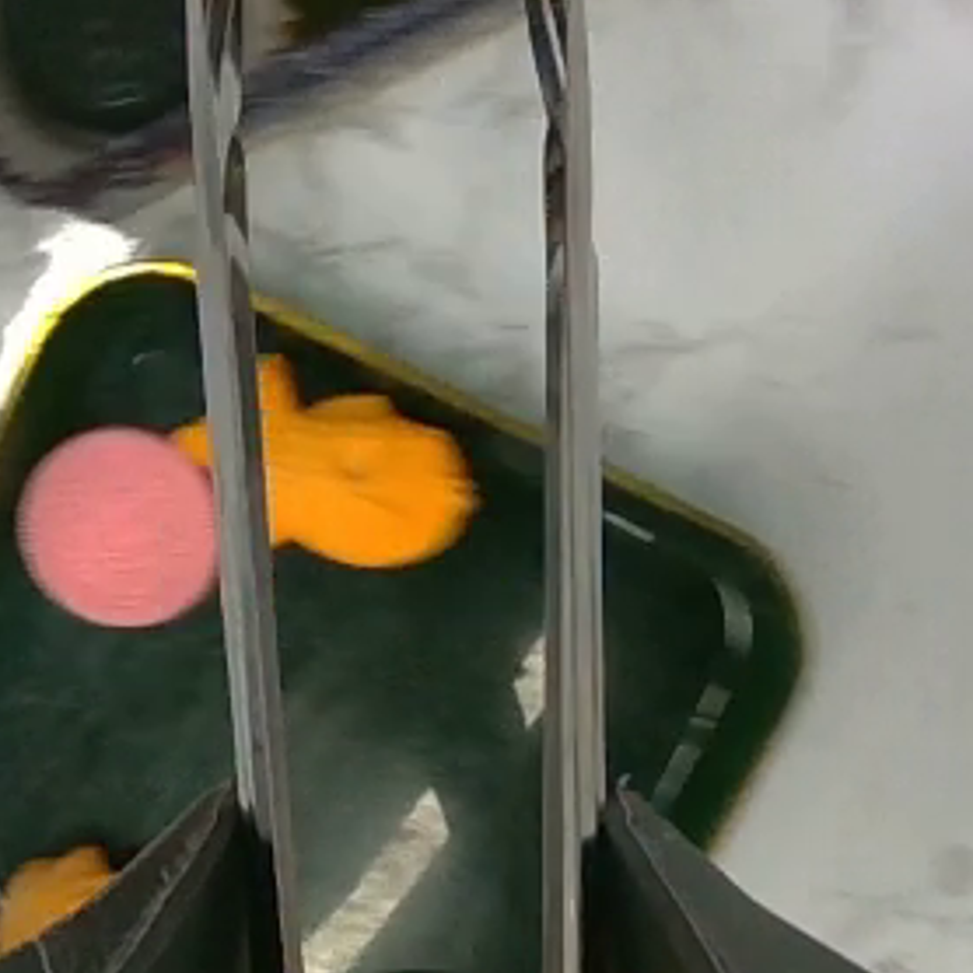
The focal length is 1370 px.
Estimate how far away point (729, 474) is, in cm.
31.3
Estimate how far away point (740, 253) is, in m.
0.302
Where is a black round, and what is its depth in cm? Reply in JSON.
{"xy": [89, 29], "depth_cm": 27.5}
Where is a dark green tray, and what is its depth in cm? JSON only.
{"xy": [36, 729], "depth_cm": 32.2}
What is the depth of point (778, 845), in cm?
33.2
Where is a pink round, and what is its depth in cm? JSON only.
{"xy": [113, 512], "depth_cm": 30.2}
